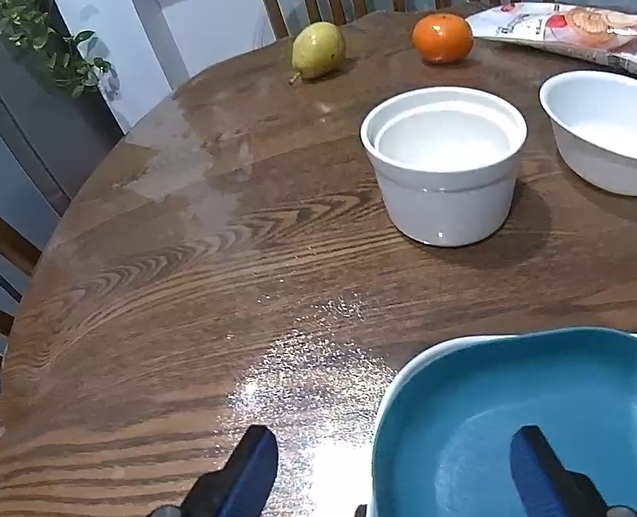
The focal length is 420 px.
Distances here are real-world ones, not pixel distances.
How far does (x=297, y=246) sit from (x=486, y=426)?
0.158m

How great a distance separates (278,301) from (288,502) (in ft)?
0.364

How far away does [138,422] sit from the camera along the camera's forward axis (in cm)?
21.2

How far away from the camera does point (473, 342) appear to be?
14.9 cm

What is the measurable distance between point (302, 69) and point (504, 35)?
0.218 meters

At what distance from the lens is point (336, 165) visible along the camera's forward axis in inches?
12.17

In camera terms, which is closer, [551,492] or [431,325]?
[551,492]

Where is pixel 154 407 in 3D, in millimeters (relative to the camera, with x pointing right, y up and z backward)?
(-95, -79, -215)

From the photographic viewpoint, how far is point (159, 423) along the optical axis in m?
0.208

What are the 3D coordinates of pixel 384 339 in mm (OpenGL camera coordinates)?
(32, -39, -201)

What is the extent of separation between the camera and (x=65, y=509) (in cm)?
18.8

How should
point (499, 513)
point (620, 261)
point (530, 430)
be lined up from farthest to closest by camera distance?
point (620, 261) → point (499, 513) → point (530, 430)

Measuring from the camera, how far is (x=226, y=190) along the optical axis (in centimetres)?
32.9

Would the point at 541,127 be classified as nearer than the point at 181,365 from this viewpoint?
No

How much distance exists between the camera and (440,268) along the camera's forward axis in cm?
22.0

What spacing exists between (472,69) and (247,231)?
27.4 centimetres

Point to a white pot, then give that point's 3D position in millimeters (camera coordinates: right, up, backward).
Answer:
(443, 172), at (53, 39, -177)

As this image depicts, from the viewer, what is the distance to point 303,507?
0.158 metres
